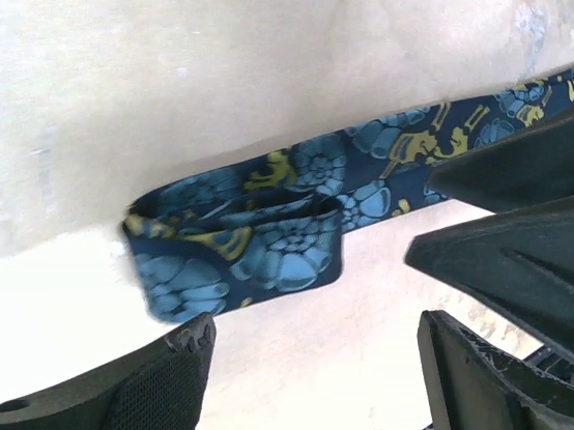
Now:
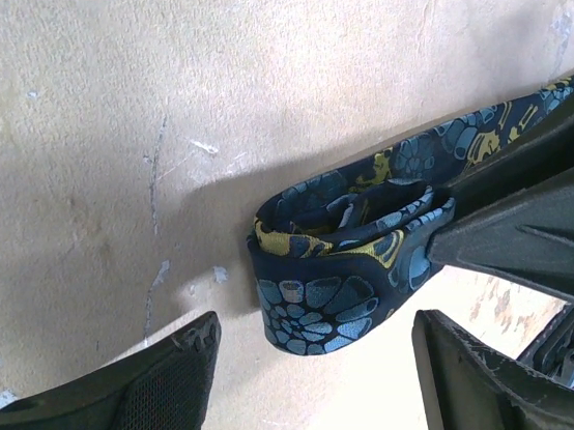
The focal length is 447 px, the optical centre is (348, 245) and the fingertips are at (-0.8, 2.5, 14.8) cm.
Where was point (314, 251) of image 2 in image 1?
[159, 234]
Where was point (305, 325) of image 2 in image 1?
[159, 296]
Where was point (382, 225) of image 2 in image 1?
[227, 221]
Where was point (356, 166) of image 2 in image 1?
[251, 163]
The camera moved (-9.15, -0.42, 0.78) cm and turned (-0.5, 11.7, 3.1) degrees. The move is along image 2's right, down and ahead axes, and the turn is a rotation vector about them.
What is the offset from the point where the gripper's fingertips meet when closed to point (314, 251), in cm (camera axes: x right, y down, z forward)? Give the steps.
In image 1: (159, 234)
Lens distortion: small
Corrected for the turn = (159, 234) rotated by (0.5, -11.7, -3.1) degrees = (39, 243)
Disparity in x = 39 - 314 = -275 px
Pixels from centre = 39 - 348 = -309 px
Depth = (focal length * move right - pixels from centre * move ahead) / disparity = (447 * (-9.15) - (-309) * 0.78) / (-275) = (-4090.05 - (-241.02)) / (-275) = -3849.03 / (-275) = 14.0 cm
Right of the camera = (x - centre x) * depth / focal length = (314 - 348) * 14.0 / 447 = -1.1 cm
Down from the camera = (y - centre y) * depth / focal length = (251 - 245) * 14.0 / 447 = 0.2 cm
Offset = (right, down, depth) - fingertips = (-1.1, 0.2, 14.0) - (-0.8, 2.5, 14.8) = (-0.3, -2.3, -0.8) cm
Between the fingers? no
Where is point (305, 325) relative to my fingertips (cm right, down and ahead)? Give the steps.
In image 1: (159, 296)
Lens distortion: small
Corrected for the turn = (159, 296) rotated by (0.5, -11.7, -3.1) degrees = (43, 312)
Disparity in x = 43 - 305 = -262 px
Pixels from centre = 43 - 348 = -305 px
Depth = (focal length * move right - pixels from centre * move ahead) / disparity = (447 * (-9.15) - (-305) * 0.78) / (-262) = (-4090.05 - (-237.9)) / (-262) = -3852.15 / (-262) = 14.7 cm
Right of the camera = (x - centre x) * depth / focal length = (305 - 348) * 14.7 / 447 = -1.4 cm
Down from the camera = (y - centre y) * depth / focal length = (325 - 245) * 14.7 / 447 = 2.6 cm
Offset = (right, down, depth) - fingertips = (-1.4, 2.6, 14.7) - (-0.8, 2.5, 14.8) = (-0.6, 0.1, -0.1) cm
Between the fingers? yes
